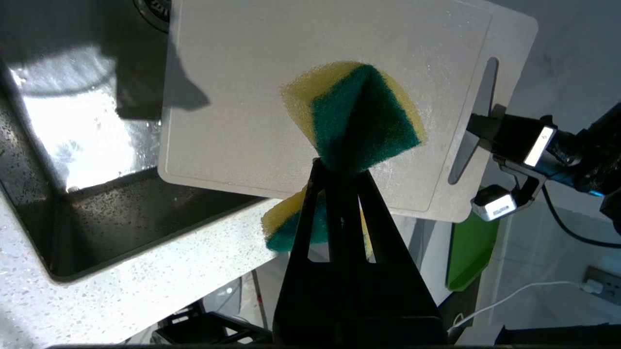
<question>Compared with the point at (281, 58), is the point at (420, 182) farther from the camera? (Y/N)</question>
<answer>Y</answer>
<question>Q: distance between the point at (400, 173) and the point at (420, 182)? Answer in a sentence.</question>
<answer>The Euclidean distance from the point at (400, 173) to the point at (420, 182) measures 3 cm.</answer>
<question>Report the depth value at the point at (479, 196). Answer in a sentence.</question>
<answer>The point at (479, 196) appears at a camera distance of 40 cm.</answer>
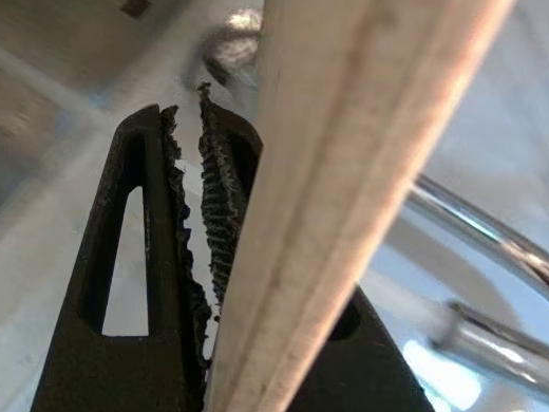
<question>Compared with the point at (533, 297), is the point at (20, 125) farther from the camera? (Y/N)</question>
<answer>N</answer>
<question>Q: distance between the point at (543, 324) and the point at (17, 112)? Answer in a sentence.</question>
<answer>The Euclidean distance from the point at (543, 324) to the point at (17, 112) measures 39 cm.</answer>
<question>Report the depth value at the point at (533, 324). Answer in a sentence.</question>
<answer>The point at (533, 324) appears at a camera distance of 52 cm.</answer>
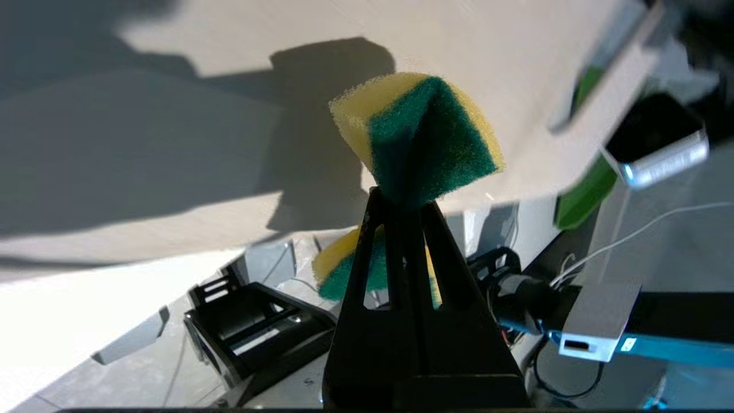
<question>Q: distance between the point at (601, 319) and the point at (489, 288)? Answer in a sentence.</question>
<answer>The Euclidean distance from the point at (601, 319) to the point at (489, 288) measures 17 cm.</answer>
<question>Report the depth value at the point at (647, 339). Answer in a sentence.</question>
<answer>The point at (647, 339) appears at a camera distance of 40 cm.</answer>
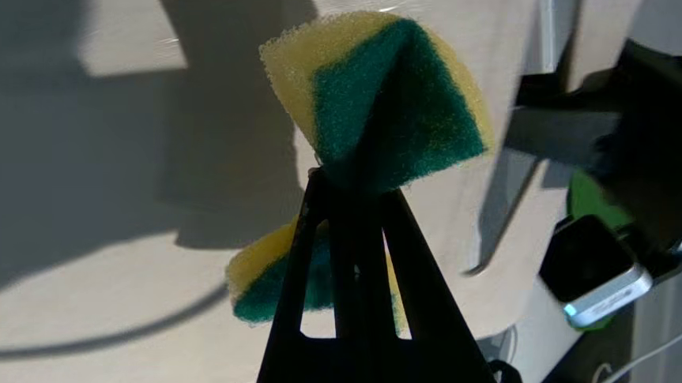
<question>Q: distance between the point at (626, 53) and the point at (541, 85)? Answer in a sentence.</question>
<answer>The Euclidean distance from the point at (626, 53) to the point at (541, 85) measures 4 cm.</answer>
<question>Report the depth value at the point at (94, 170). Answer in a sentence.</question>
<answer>The point at (94, 170) appears at a camera distance of 17 cm.</answer>
